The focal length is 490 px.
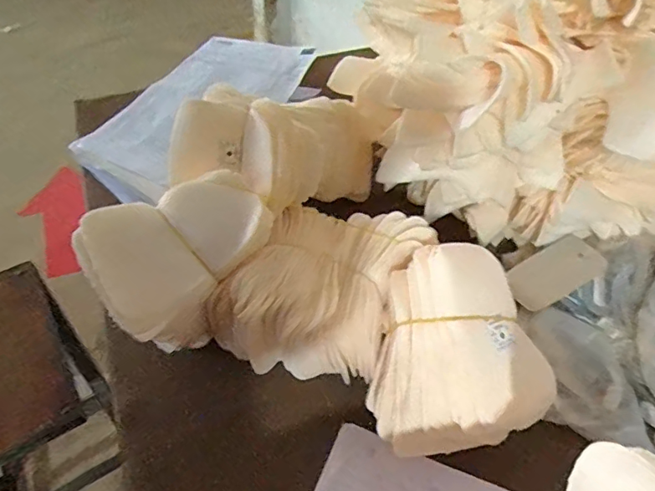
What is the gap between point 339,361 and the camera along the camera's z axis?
16.11 inches

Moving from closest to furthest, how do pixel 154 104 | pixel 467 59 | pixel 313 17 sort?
pixel 467 59
pixel 154 104
pixel 313 17

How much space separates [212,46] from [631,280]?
1.965 ft

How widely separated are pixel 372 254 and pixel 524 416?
0.562ft

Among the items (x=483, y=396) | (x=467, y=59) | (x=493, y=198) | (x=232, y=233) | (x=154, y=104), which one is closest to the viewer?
(x=483, y=396)

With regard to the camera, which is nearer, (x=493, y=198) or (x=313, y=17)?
(x=493, y=198)

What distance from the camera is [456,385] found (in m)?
0.358

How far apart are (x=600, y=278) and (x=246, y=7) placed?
6.523ft

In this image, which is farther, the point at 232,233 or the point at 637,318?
the point at 637,318

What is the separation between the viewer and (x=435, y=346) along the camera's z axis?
1.207ft

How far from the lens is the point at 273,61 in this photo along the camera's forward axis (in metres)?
0.676

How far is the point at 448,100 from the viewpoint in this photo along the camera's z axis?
45.4 cm

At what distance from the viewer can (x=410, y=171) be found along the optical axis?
0.506 metres

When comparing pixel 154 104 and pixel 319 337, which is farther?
pixel 154 104

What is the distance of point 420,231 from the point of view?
1.420 feet

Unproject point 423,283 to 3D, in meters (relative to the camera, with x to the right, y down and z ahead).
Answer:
(0.075, 0.029, 0.384)

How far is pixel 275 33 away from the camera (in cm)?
156.4

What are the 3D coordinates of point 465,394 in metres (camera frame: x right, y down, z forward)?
(0.100, 0.108, 0.356)

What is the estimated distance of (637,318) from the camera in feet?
1.464

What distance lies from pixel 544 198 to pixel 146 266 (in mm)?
373

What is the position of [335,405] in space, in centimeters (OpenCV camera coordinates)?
(0.7, 14.5, 44.9)

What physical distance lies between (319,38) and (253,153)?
1.298 m

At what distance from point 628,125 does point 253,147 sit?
318 millimetres
